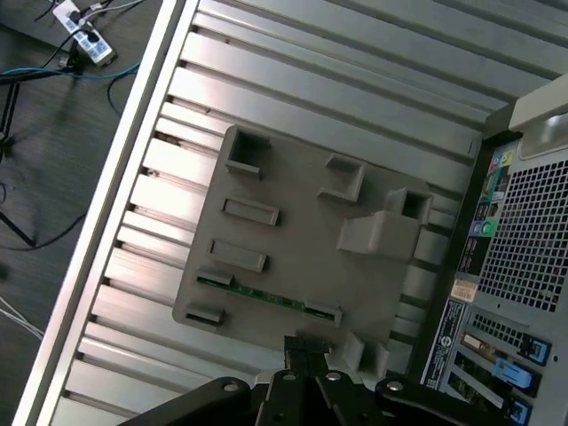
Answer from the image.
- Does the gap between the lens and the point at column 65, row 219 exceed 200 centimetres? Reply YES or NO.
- NO
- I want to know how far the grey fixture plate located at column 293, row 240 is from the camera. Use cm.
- 35.5 centimetres
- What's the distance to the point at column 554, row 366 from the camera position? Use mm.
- 210 millimetres
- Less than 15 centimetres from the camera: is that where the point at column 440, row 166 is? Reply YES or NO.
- NO
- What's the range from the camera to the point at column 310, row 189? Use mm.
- 357 millimetres
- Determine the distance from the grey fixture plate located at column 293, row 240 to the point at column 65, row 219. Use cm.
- 111.1 centimetres
